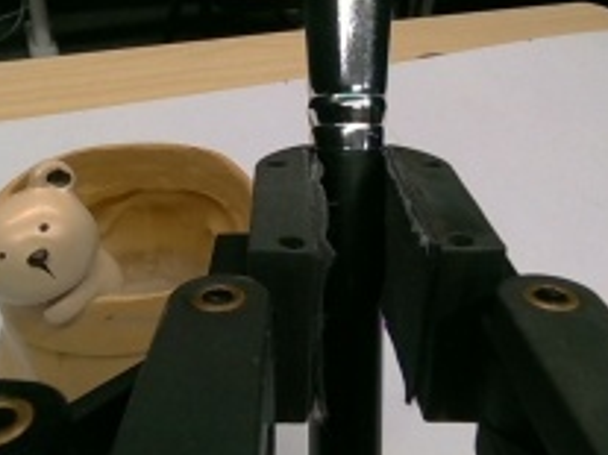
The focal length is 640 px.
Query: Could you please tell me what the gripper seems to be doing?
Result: Grasping a dark, upright rod-like object
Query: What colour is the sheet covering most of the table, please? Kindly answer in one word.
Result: White
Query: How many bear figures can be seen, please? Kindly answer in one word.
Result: One
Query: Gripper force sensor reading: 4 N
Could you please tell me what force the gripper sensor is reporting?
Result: 4 N
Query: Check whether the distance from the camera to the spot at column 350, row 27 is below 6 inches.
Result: Yes
